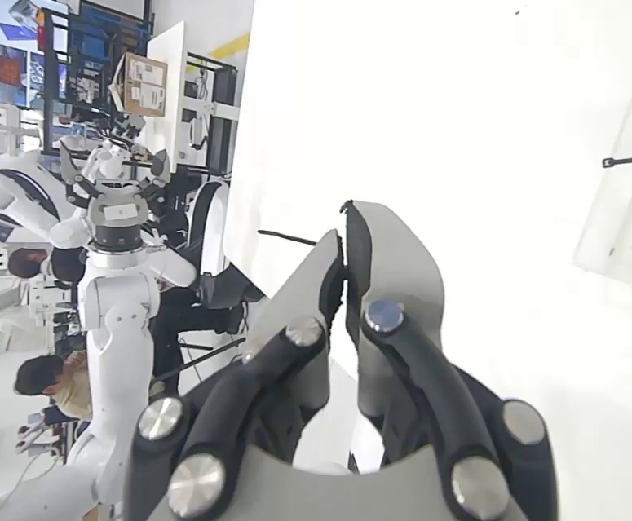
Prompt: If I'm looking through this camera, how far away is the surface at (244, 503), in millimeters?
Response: 63

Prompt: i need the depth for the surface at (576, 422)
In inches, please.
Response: 8.8

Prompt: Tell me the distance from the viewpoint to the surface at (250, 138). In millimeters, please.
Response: 647

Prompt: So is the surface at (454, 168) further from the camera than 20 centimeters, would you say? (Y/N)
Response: Y

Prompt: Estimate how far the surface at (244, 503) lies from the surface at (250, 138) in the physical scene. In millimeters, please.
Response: 645

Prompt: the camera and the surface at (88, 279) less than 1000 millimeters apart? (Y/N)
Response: Y

